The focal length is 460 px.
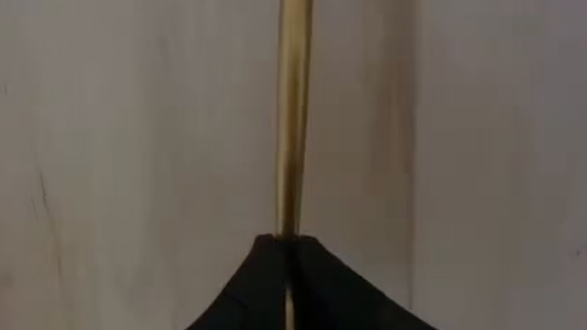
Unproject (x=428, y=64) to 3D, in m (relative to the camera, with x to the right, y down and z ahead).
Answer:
(0.033, -0.025, 0.120)

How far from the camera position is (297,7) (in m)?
0.119

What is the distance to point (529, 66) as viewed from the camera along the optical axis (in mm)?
119

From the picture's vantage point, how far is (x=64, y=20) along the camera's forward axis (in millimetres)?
122

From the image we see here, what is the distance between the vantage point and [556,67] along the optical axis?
0.118 metres

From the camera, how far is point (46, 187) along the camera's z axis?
0.128 meters

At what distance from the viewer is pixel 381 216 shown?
12.5 cm

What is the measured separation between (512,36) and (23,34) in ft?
0.420

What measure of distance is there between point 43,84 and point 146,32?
3.4cm

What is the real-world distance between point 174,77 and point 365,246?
69 mm

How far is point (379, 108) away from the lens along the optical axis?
0.399 feet

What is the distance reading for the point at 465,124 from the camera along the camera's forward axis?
0.398 feet

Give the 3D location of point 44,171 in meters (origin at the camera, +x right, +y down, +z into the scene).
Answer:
(-0.072, 0.002, 0.128)

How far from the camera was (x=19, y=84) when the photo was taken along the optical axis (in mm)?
125

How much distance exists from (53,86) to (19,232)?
0.046 meters

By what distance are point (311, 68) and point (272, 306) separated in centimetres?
7.0

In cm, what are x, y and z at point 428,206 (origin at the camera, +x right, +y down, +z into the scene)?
(3.5, 1.1, 12.4)
